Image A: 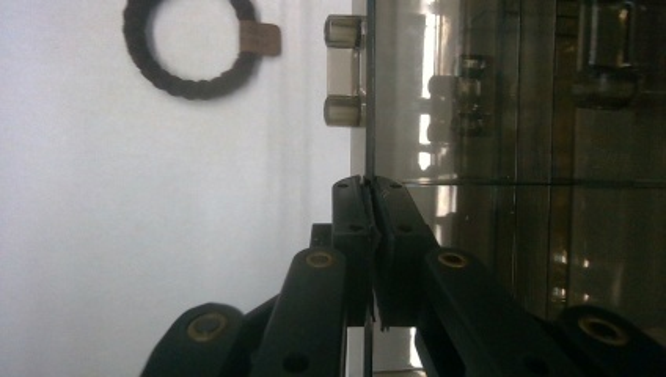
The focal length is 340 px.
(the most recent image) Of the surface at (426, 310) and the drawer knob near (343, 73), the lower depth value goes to the surface at (426, 310).
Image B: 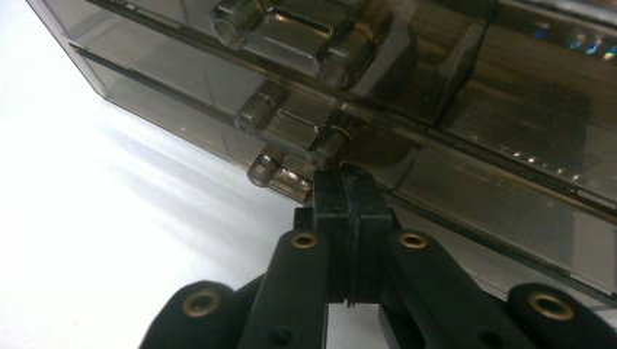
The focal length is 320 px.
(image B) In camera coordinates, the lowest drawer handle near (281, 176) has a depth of 12.5 cm.
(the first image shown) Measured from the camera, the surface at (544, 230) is 16.4 cm away.
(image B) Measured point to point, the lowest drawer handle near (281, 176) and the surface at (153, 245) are 6.1 cm apart.
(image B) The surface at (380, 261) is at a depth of 7.3 cm.
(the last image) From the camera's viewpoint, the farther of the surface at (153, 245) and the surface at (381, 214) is the surface at (153, 245).
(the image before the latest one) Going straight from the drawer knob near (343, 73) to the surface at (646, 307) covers 19.2 cm.
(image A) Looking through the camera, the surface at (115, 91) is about 15.2 cm away.
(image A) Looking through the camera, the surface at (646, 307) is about 16.8 cm away.
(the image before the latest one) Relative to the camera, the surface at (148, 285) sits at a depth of 15.6 cm.
